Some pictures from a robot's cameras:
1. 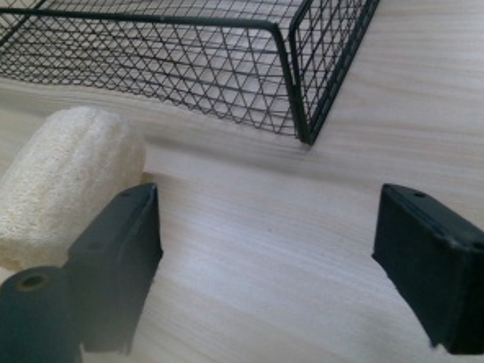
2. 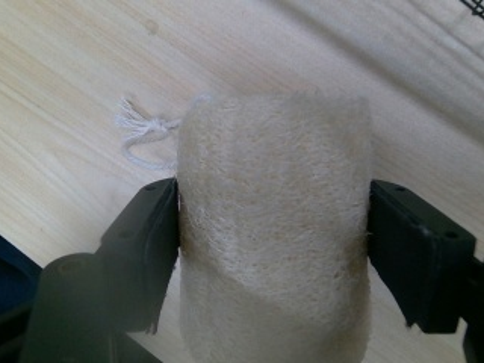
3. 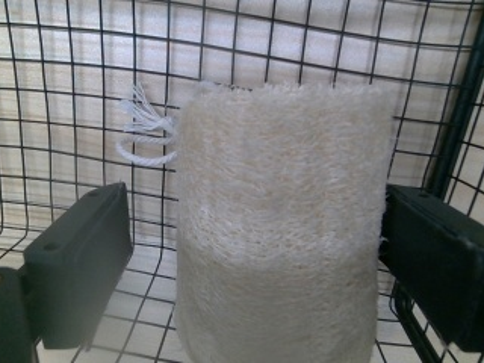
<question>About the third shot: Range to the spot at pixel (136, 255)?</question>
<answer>roughly 6.1 inches</answer>
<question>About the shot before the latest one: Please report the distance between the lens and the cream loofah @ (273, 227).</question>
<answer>roughly 3.1 inches</answer>
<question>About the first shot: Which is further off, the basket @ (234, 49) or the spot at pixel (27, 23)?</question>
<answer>the spot at pixel (27, 23)</answer>
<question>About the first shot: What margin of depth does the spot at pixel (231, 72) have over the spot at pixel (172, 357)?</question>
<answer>roughly 3.6 inches</answer>
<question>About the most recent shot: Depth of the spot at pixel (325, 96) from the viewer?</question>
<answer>roughly 2.8 inches</answer>
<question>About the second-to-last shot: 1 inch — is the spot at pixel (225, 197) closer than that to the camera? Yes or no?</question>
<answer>no</answer>
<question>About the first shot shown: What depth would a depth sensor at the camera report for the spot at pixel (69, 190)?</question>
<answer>roughly 6.1 inches</answer>
